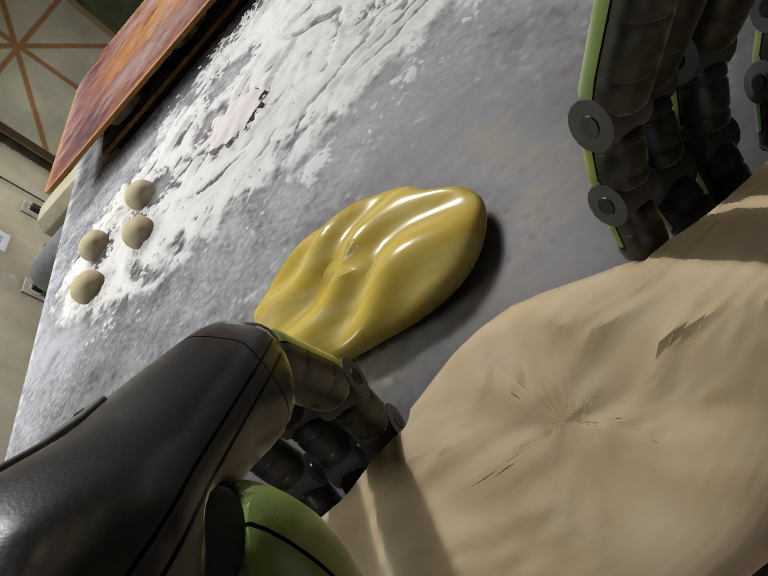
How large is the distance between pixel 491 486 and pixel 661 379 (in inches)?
2.08

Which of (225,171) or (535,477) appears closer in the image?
(535,477)

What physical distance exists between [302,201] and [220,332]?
0.243m

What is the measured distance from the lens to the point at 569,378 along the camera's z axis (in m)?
0.156

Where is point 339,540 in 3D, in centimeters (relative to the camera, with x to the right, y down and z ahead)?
(-0.9, 4.9, 10.5)

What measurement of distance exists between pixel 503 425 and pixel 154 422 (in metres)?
0.101

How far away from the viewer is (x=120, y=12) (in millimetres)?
3509

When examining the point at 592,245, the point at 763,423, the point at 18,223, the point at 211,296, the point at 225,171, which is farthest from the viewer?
the point at 18,223

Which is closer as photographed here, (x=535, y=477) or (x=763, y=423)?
(x=763, y=423)

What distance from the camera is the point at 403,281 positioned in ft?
0.759

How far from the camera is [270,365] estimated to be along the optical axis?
128 millimetres

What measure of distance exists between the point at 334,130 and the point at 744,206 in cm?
28.9

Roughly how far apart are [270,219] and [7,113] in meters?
2.549

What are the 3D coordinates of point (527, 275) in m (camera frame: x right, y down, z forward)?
(0.057, -0.005, 0.215)

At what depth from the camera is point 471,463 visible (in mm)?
156

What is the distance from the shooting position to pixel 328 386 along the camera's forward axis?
0.163 m

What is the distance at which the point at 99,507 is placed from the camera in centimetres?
7.3

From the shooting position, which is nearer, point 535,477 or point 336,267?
point 535,477

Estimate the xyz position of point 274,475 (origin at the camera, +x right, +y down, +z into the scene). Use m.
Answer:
(-0.038, 0.065, 0.190)

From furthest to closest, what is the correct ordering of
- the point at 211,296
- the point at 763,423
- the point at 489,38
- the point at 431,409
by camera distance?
1. the point at 211,296
2. the point at 489,38
3. the point at 431,409
4. the point at 763,423

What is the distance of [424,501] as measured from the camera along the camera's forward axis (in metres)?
0.159

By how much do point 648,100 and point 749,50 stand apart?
0.310ft

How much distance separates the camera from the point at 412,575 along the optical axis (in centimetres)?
14.9
